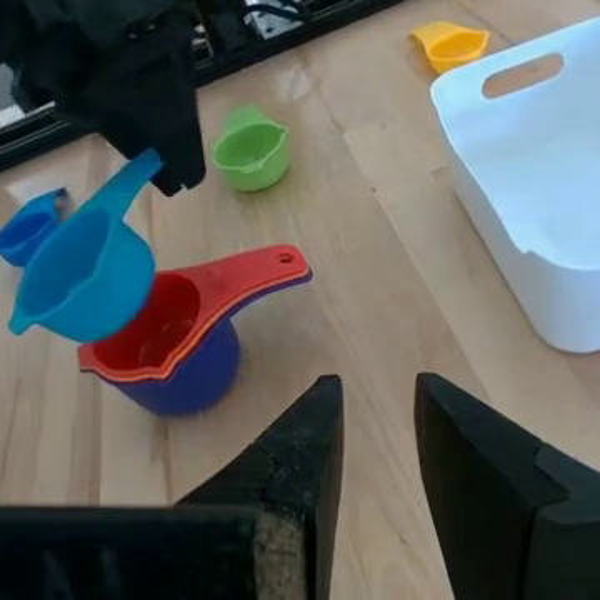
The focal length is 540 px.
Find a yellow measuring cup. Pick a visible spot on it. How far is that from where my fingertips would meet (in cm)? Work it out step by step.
Where the fingertips would meet: at (374, 394), depth ~ 10.9 cm
Yellow measuring cup: at (455, 44), depth ~ 50.0 cm
Forward = object depth - fingertip depth = 50.0 - 10.9 = 39.1 cm
Right of the fingertips ~ 11.4 cm
Down from the fingertips ~ -25.8 cm
Distance = sqrt(forward**2 + right**2 + down**2) = sqrt(39.1**2 + 11.4**2 + (-25.8)**2) = 48.2 cm
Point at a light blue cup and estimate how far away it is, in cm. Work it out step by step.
Position in the image: (89, 274)
Edge pixels: (64, 222), (144, 302)
Span in the image = sqrt((144 - 64)**2 + (302 - 222)**2) = 113 px
Real span ~ 5.8 cm
Depth = focal length * real span / span in the image = 540 * 5.8 / 113 = 27.7 cm
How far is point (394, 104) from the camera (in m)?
0.491
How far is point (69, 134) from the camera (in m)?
0.625
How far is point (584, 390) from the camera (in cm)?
27.5
